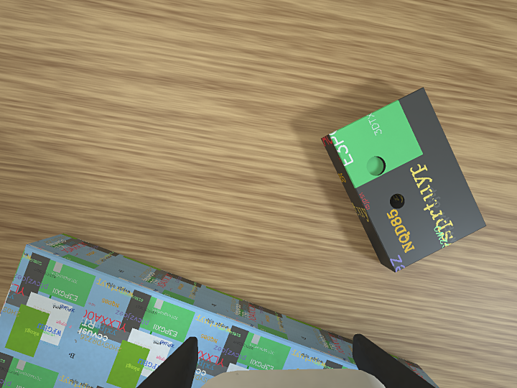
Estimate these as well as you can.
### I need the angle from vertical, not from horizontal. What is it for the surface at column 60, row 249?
0 deg

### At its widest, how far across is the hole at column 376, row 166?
1 cm

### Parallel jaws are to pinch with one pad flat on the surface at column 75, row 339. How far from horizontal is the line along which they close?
90 deg

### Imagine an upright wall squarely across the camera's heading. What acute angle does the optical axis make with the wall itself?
4 deg

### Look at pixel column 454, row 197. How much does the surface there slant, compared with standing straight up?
90 deg

